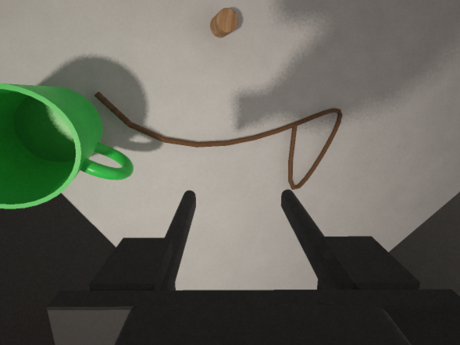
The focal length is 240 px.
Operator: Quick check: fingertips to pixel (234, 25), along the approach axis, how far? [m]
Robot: 0.132
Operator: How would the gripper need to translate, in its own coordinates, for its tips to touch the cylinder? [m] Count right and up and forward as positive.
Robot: (-0.009, +0.131, +0.128)
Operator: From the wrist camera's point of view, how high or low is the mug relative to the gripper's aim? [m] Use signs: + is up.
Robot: +0.016
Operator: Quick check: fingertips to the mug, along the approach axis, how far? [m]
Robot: 0.092
